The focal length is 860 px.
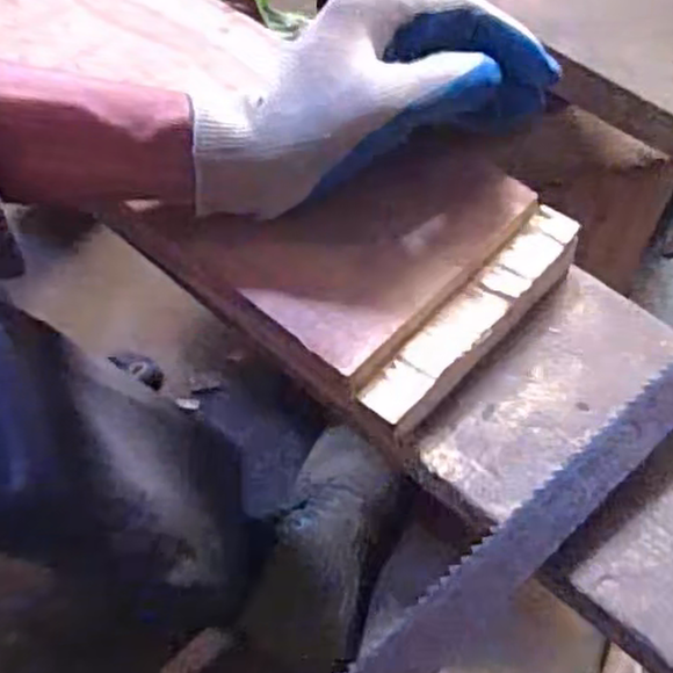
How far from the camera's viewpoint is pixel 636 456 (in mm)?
334

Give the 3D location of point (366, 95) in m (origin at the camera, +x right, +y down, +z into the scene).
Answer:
(0.012, -0.093, 0.328)

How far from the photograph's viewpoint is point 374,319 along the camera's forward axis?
1.192 ft

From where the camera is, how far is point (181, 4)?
48.6 centimetres

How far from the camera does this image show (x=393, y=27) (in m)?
0.355

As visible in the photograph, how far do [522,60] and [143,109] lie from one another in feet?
0.530

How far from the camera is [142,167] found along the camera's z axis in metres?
0.359

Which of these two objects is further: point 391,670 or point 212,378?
point 212,378

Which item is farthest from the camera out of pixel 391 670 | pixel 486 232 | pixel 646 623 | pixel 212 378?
pixel 212 378

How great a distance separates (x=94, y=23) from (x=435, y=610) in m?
0.573

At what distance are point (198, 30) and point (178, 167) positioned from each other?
0.498ft

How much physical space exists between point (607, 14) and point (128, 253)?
697 mm

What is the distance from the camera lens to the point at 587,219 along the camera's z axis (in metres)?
0.642

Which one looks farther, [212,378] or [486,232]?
[212,378]

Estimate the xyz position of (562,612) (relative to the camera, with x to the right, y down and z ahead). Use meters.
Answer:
(0.205, 0.249, 0.765)

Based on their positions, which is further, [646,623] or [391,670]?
[391,670]

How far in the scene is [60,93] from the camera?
0.343 m

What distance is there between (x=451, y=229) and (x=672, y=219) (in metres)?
0.756

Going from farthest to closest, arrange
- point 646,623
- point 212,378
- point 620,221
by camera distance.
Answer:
point 212,378
point 620,221
point 646,623

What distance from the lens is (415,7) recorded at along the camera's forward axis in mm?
357

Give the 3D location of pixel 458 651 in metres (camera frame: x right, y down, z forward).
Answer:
(0.112, 0.282, 0.778)

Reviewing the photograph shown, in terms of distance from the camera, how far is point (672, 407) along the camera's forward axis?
0.346 metres

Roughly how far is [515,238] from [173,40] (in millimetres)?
218
